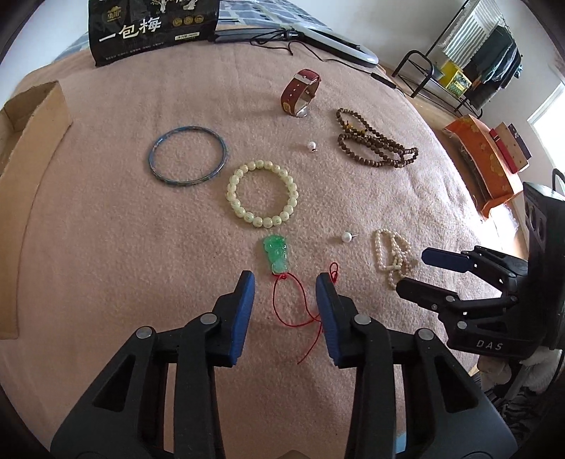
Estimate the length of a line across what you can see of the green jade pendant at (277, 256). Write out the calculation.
Real size ~ 2.9 cm
Edge pixels: (272, 235), (281, 273)
Apparent size = sqrt((281 - 272)**2 + (273 - 235)**2) = 39 px
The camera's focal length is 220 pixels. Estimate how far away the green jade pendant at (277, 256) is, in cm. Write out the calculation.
Distance = focal length * real size / apparent size = 220 * 2.9 / 39 = 16.4 cm
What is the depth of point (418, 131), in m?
0.331
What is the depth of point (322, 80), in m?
0.298
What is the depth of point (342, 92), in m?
0.298
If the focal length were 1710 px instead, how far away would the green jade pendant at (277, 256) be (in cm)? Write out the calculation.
Distance = focal length * real size / apparent size = 1710 * 2.9 / 39 = 127.2 cm
